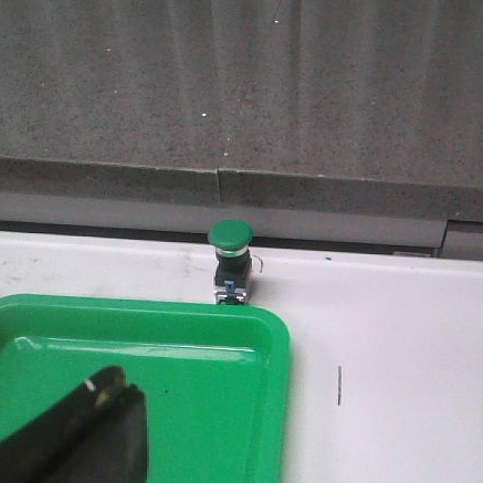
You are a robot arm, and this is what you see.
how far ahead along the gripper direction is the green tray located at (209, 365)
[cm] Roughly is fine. about 29 cm
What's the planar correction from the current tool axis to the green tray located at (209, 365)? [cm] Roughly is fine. 8 cm to the left, 17 cm down
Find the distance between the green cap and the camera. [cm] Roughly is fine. about 47 cm
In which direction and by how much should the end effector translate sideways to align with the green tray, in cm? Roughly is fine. 8 cm to the left
